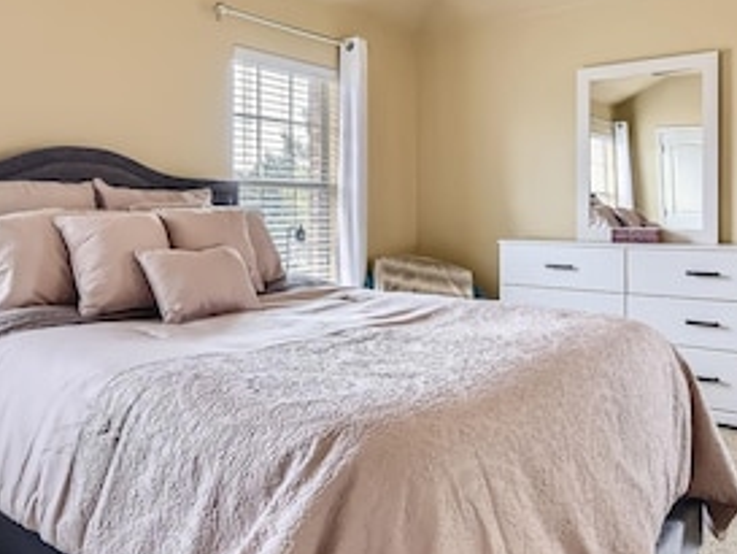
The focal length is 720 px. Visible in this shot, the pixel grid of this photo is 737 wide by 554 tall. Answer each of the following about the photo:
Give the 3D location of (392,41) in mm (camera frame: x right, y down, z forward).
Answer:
(158, -1675, 5000)

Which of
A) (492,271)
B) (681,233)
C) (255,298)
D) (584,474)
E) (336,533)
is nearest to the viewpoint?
(336,533)

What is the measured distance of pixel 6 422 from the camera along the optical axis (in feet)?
5.62

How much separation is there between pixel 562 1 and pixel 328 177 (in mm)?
1846

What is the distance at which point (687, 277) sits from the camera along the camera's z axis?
12.8ft

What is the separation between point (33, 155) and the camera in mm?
2889

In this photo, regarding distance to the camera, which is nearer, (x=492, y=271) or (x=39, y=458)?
(x=39, y=458)

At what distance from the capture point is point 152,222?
262 cm

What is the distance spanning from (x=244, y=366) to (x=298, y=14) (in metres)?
3.18

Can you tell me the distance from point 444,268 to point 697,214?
59.1 inches

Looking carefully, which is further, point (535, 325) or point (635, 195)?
point (635, 195)

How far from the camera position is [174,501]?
4.27 feet

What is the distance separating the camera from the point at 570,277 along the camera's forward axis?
429 cm

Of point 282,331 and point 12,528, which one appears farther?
point 282,331

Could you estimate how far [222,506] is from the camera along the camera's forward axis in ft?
4.02

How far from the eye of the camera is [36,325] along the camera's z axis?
2.06 m

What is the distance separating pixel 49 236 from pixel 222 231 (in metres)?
0.68

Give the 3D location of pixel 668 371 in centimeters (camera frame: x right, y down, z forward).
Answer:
(85, 26, 217)

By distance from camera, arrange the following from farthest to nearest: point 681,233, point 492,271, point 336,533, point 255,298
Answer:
point 492,271 → point 681,233 → point 255,298 → point 336,533

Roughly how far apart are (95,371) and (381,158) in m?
3.58

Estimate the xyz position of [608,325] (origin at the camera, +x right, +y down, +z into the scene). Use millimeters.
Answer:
(694, 131, 2187)

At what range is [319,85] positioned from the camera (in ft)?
14.7

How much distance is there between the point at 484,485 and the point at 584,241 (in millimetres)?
3498
